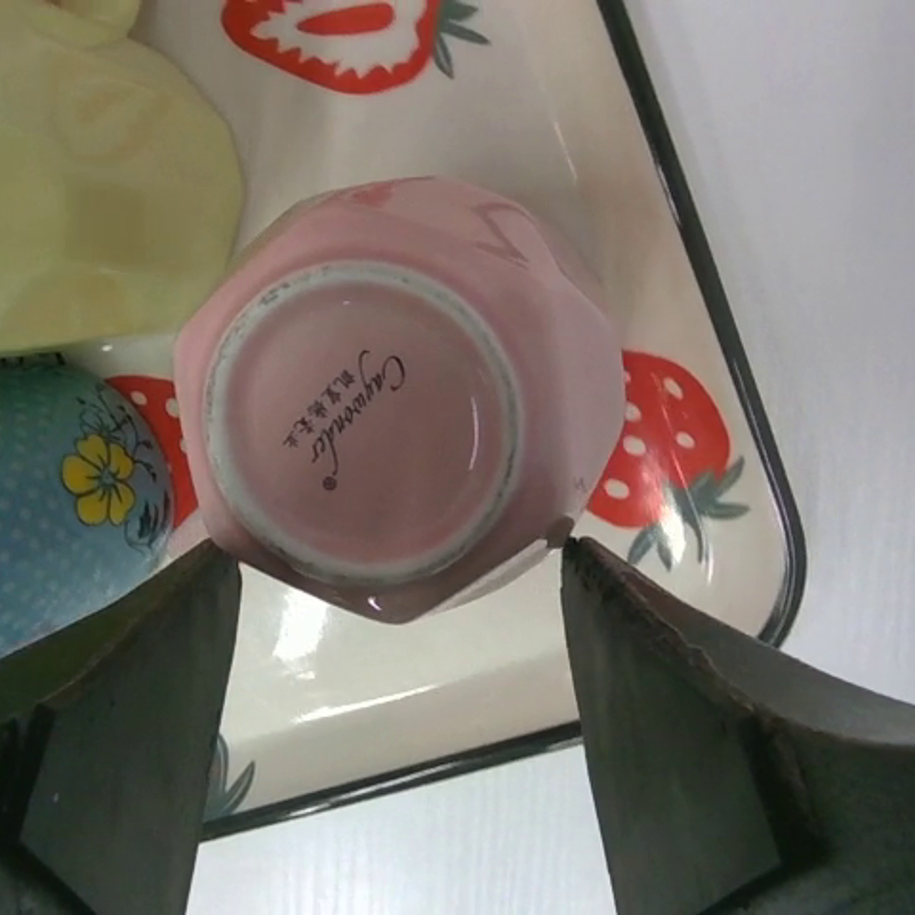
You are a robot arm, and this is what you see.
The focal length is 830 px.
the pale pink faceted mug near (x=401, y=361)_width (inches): 2.9
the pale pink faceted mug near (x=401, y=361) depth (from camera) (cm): 12.2
